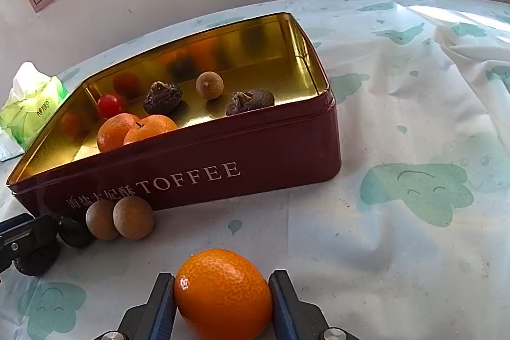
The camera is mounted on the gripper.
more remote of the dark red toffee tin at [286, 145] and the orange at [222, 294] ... dark red toffee tin
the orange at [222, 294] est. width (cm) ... 3.2
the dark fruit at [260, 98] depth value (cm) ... 19.5
